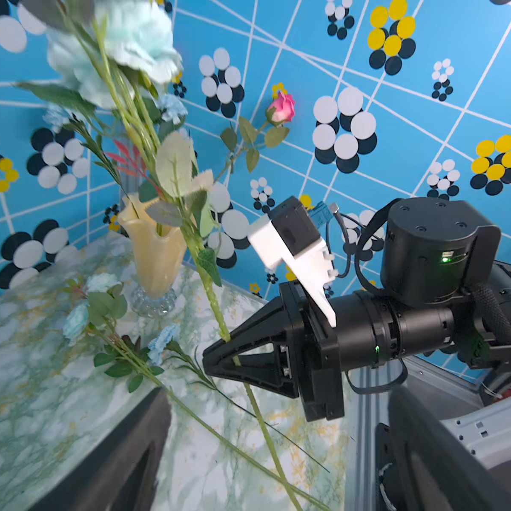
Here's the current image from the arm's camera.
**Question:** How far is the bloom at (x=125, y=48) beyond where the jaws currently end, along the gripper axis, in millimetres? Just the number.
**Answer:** 124

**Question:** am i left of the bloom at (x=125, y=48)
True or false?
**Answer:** False.

